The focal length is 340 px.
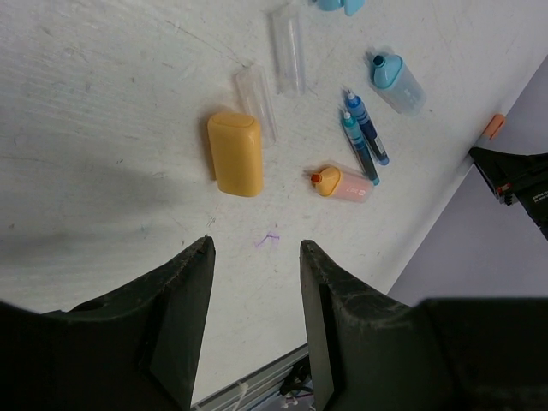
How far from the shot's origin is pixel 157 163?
14.4 cm

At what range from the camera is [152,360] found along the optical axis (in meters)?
0.076

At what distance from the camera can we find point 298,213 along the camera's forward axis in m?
0.257

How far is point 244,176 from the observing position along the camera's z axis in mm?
157

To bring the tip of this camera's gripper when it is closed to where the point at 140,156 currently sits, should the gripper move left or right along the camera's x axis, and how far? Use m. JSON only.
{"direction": "left", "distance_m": 0.046}

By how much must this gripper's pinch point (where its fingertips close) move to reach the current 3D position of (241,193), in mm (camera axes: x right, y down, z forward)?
(-8, -24, 15)

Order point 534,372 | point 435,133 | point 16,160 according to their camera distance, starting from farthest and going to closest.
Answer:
1. point 435,133
2. point 16,160
3. point 534,372

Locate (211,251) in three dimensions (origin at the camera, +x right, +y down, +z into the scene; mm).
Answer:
(-26, 19, 152)

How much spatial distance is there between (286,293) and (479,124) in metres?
0.422

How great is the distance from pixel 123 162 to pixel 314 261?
8.3cm

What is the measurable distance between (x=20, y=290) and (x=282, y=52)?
15.1 centimetres

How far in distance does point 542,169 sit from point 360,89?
0.436 metres

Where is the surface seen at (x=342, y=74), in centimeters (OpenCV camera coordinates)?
(4.5, -8.1, 20.2)

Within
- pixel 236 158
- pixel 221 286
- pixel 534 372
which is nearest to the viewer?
pixel 534 372

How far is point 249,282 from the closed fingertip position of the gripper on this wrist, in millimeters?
121

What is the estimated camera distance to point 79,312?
6.9 cm

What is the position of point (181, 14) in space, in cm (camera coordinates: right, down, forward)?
(-3.0, -6.8, 11.7)

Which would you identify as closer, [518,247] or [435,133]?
[435,133]

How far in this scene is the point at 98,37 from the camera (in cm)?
10.3

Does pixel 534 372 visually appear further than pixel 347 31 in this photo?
No

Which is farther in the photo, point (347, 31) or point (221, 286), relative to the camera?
point (221, 286)

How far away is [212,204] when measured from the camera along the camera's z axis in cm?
18.3

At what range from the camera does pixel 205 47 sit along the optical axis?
130mm

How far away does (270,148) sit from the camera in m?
0.191

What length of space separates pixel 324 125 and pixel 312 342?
0.148 meters

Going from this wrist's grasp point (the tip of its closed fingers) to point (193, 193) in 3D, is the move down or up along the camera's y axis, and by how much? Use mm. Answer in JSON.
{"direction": "up", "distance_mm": 25}

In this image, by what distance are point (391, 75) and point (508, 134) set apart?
0.612 m
